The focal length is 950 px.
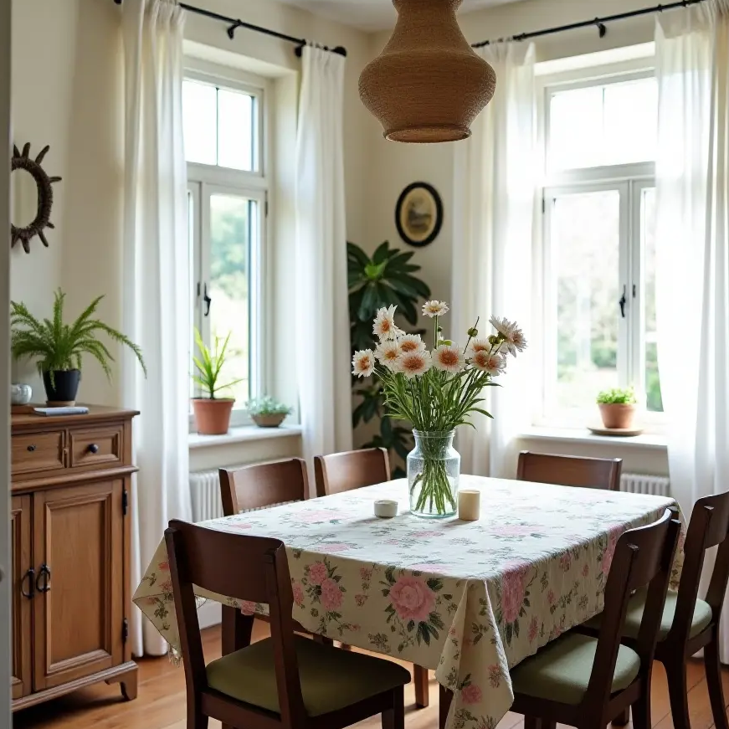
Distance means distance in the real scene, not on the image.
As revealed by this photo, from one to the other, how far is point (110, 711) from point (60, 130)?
2165mm

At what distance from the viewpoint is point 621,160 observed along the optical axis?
14.7 ft

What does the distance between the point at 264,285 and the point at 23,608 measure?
7.16 feet

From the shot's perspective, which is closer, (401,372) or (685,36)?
(401,372)

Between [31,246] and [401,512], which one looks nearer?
[401,512]

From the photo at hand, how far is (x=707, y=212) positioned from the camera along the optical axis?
3.87 metres

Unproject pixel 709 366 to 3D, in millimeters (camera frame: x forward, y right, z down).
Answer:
(3877, 1401, 7)

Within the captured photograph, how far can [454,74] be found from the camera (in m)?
2.48

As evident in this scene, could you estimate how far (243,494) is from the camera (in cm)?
307

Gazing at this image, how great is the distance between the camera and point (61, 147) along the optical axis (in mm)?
3661

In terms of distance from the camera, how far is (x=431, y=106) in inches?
99.7

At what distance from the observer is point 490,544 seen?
243cm

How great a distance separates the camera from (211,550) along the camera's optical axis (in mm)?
2176

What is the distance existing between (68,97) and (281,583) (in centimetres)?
240

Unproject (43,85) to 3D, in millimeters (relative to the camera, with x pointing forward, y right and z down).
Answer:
(3585, -1214, -1052)

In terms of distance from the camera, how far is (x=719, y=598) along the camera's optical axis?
9.61 feet

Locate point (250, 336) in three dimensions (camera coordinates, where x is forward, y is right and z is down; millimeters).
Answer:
(4761, -572, -143)

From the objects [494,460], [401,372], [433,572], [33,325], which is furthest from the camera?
[494,460]

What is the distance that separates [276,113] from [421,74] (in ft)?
7.89

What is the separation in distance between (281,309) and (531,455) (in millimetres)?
1714

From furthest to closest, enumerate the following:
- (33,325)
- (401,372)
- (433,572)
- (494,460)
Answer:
(494,460), (33,325), (401,372), (433,572)

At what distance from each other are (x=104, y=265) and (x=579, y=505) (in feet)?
6.89

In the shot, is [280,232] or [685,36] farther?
[280,232]
